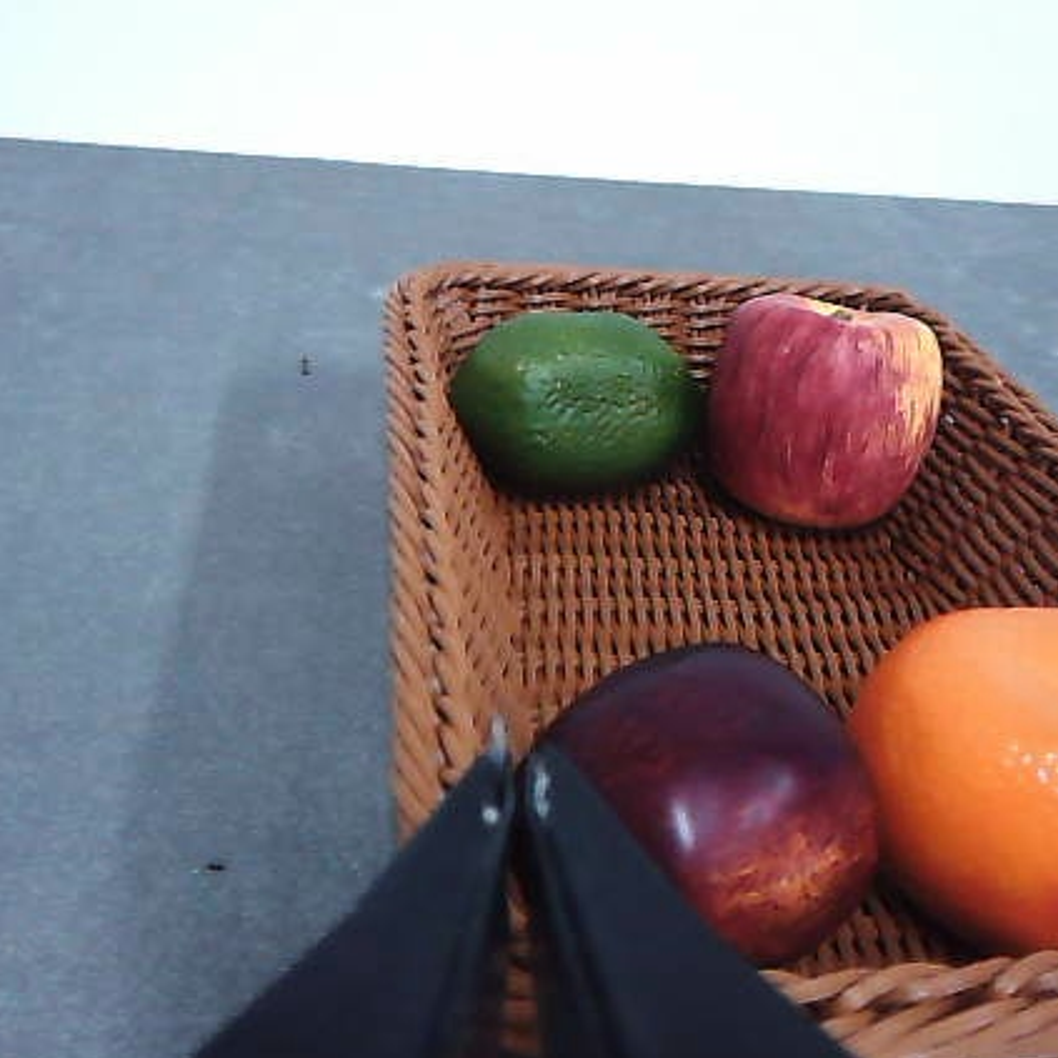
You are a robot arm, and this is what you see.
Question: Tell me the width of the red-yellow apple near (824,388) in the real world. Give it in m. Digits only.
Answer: 0.066

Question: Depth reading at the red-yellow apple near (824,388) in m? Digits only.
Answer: 0.332

